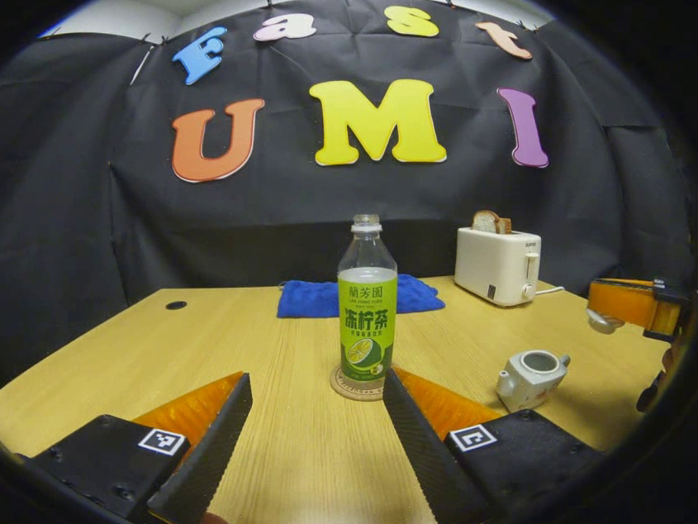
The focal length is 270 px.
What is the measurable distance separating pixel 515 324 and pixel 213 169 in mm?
803

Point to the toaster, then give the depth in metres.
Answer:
(499, 264), 0.456 metres

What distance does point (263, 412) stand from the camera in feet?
0.711

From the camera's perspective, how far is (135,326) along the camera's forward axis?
0.361 m

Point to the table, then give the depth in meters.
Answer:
(298, 452), 0.167 meters

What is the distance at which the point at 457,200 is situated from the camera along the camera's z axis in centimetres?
63.1

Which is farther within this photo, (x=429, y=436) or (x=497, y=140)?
(x=497, y=140)

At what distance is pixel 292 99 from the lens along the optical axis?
592 millimetres

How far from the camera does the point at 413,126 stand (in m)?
0.599

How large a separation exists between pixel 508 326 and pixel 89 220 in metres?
1.047

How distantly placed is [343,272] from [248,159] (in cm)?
54.0

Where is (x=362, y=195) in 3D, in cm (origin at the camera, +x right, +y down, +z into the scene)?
(3.5, -18.4, 62.7)

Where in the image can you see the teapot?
(530, 377)

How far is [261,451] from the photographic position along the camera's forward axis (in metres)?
0.162

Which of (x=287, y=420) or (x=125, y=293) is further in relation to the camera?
(x=125, y=293)

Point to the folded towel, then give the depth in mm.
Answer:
(312, 300), 534 mm

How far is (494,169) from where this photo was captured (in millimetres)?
615

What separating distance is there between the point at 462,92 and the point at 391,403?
2.799 ft

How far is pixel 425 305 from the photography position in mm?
494

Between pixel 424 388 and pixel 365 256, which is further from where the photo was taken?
pixel 365 256

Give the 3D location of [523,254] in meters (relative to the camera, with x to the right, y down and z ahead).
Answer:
(0.337, -0.019, 0.428)
